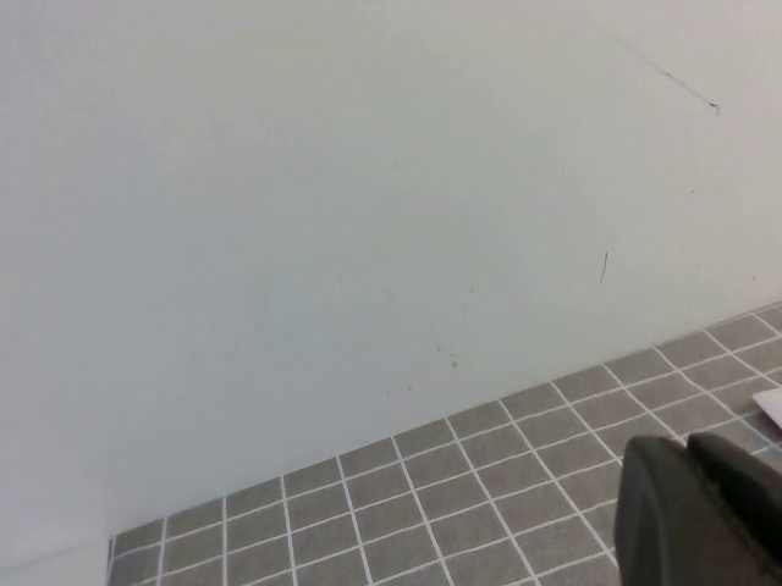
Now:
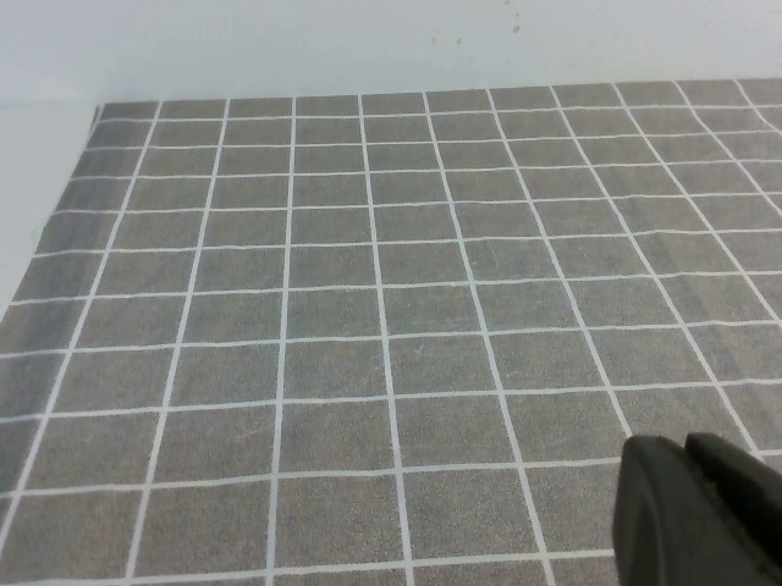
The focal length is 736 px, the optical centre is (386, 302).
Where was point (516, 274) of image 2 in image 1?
out of view
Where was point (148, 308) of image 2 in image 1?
out of view
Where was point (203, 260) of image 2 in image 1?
out of view
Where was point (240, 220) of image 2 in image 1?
out of view
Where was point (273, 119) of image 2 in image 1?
[266, 507]
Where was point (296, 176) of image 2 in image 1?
[298, 568]
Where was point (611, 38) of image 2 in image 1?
[535, 348]
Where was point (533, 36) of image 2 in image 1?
[469, 367]
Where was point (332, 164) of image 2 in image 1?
[328, 543]
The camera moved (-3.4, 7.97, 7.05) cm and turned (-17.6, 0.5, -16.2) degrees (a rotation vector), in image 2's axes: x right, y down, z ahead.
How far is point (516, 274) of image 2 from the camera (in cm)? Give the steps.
In image 1: out of view, so can't triangulate
Depth by eye: about 40.0 cm
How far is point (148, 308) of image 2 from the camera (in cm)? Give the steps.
In image 1: out of view, so can't triangulate
Depth by eye: about 37.6 cm
